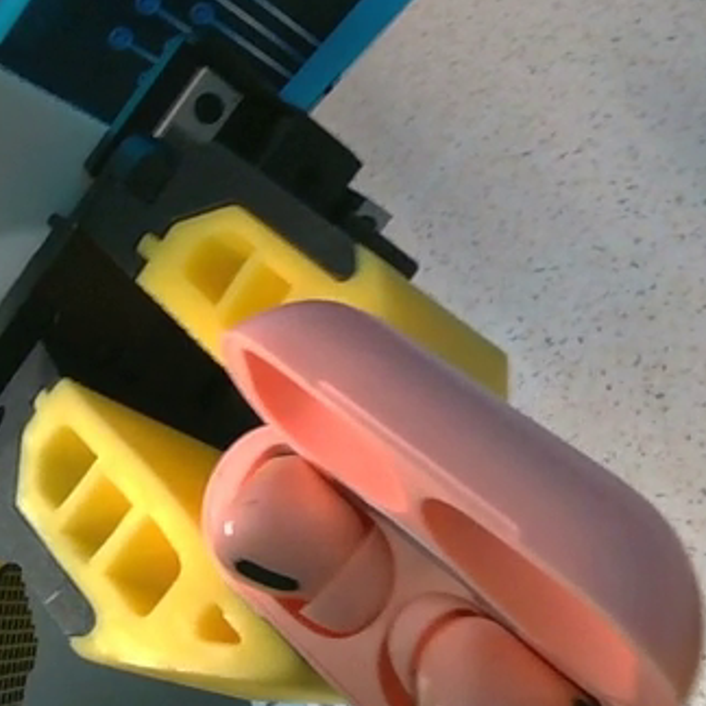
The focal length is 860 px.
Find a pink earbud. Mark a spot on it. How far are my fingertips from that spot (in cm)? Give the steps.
Where the fingertips would meet: pixel (375, 602), depth: about 9.3 cm
Pink earbud: pixel (288, 537), depth: about 9.6 cm
Forward = object depth - fingertip depth = 9.6 - 9.3 = 0.3 cm
Right of the fingertips: about -1.0 cm
Down from the fingertips: about -0.6 cm
Distance = sqrt(forward^2 + right^2 + down^2) = sqrt(0.3^2 + (-1.0)^2 + (-0.6)^2) = 1.2 cm
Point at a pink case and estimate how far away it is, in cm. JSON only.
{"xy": [497, 515], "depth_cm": 7.4}
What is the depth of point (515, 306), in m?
0.456
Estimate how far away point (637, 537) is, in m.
0.072
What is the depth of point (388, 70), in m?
0.623
